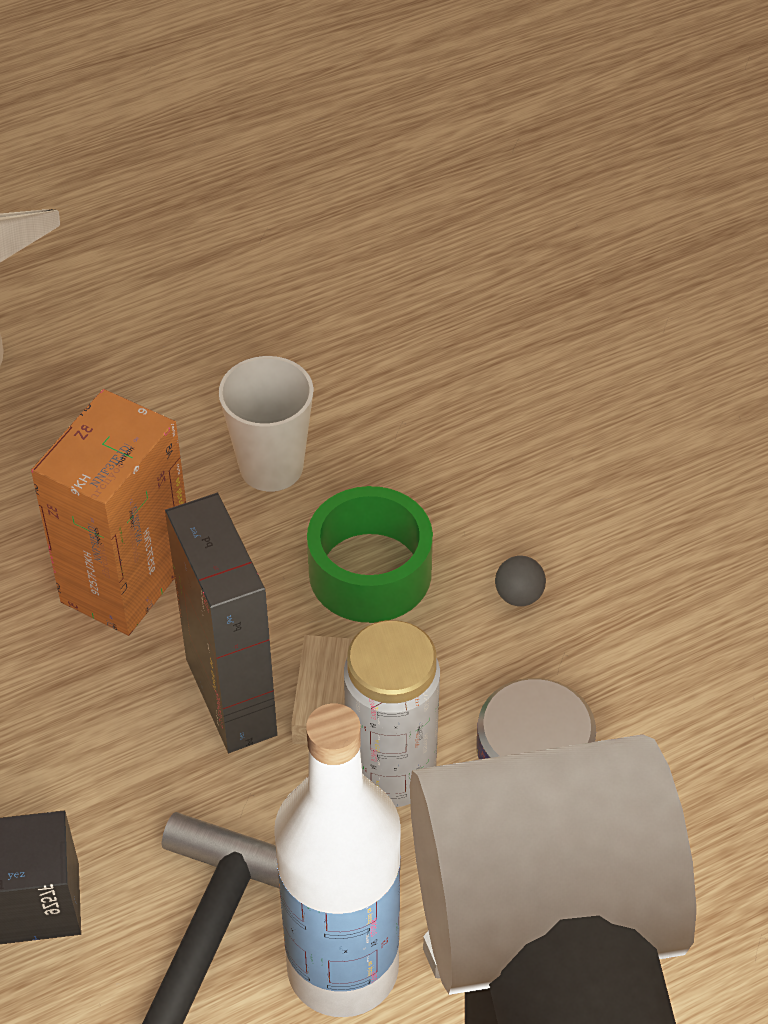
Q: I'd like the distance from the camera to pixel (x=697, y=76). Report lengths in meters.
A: 1.89 meters.
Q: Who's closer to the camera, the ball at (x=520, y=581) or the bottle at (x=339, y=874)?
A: The bottle.
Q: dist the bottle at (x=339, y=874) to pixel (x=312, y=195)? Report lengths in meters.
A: 0.82 meters.
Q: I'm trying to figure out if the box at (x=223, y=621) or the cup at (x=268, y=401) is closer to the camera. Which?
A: The box.
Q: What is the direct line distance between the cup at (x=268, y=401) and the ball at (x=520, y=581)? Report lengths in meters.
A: 0.26 meters.
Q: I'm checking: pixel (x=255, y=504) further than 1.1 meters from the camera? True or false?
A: True.
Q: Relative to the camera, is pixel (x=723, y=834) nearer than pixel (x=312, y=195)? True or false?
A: True.
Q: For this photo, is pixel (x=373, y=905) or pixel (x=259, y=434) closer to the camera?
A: Pixel (x=373, y=905).
